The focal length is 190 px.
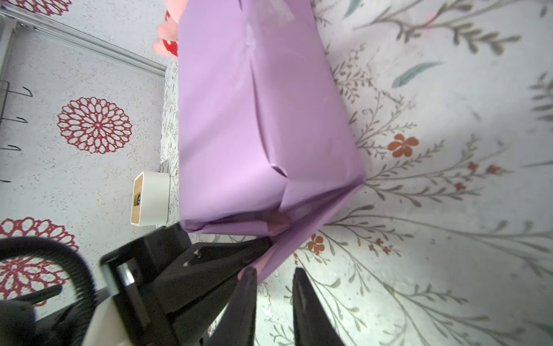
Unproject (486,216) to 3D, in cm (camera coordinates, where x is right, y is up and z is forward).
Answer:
(9.4, -2.0, 8.6)

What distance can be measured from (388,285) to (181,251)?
16.1 cm

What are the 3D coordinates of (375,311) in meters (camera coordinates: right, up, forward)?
(0.060, -0.081, 0.116)

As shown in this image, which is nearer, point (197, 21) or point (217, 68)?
point (217, 68)

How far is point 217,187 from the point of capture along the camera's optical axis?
117 mm

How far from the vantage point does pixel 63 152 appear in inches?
21.14

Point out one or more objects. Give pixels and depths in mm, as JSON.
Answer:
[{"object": "paper", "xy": [263, 120], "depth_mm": 94}]

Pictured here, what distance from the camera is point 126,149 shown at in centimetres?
63.7

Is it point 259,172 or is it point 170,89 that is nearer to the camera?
point 259,172

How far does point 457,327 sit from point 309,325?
0.08 m

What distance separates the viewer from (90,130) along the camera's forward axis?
23.00 inches

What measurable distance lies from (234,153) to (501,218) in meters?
0.12

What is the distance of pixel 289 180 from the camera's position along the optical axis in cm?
8.8

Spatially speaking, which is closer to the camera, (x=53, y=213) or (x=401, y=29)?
(x=401, y=29)

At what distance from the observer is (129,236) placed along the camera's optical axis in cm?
59.8

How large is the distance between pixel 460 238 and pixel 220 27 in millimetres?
177

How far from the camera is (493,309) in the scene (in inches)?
3.23

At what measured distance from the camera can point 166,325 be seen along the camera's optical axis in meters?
0.12
